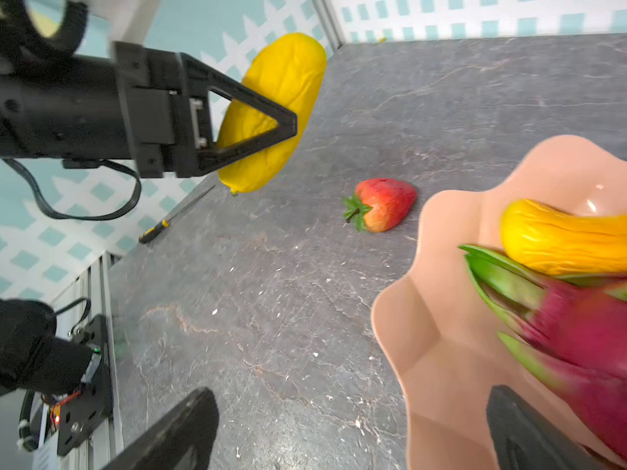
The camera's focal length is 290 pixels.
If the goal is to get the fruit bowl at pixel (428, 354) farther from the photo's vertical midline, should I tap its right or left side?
left
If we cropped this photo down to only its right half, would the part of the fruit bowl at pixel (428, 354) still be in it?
yes
